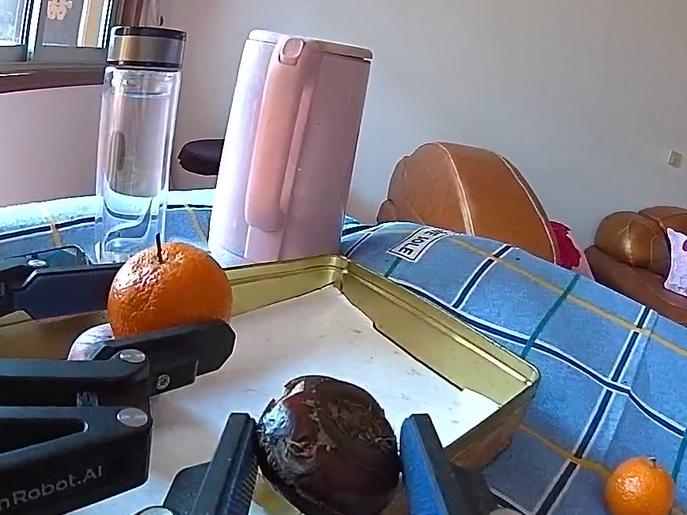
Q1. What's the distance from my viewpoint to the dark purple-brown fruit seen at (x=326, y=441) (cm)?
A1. It's 10.6 cm away.

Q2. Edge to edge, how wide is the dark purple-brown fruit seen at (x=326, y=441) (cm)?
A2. 3.6 cm

